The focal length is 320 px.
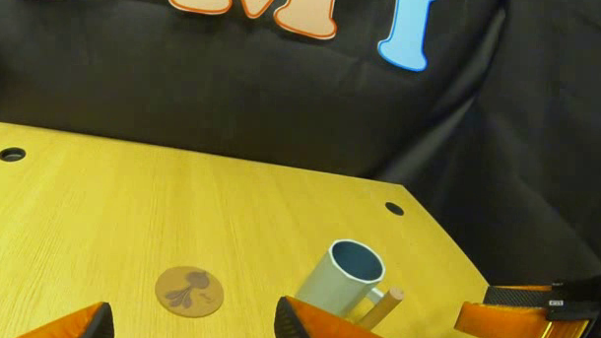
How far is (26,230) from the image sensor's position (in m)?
0.288

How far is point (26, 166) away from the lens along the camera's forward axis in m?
0.390

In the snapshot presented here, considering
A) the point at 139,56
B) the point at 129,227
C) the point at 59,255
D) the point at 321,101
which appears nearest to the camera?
the point at 59,255

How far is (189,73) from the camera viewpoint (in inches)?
22.09

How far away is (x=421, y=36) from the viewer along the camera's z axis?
696 mm

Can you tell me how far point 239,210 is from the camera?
0.541m

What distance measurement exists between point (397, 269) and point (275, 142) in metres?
0.409

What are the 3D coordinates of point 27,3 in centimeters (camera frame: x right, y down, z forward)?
(-45.3, -36.5, 33.5)

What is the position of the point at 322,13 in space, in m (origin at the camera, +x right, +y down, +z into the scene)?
(0.071, -0.358, 0.585)

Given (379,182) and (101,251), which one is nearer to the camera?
(101,251)

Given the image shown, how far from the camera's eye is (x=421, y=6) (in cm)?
65.2

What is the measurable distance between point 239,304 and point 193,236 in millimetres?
144

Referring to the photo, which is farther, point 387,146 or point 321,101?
point 387,146

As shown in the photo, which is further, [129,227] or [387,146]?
[387,146]

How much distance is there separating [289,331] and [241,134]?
0.597 m

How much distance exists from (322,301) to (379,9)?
0.658 metres

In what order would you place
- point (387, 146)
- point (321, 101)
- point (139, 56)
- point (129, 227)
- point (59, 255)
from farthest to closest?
point (387, 146)
point (321, 101)
point (139, 56)
point (129, 227)
point (59, 255)

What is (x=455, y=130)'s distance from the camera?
902 millimetres

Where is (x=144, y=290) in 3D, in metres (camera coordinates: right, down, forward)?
(-0.173, 0.164, 0.310)

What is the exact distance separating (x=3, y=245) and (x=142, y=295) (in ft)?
0.647

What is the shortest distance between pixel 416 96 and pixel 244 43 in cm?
47.0

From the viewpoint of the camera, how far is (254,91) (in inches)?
25.00

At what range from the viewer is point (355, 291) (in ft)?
1.041
